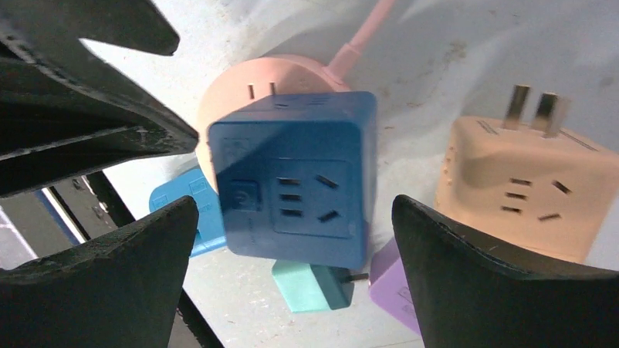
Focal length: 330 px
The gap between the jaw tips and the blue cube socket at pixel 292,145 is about 40 mm.
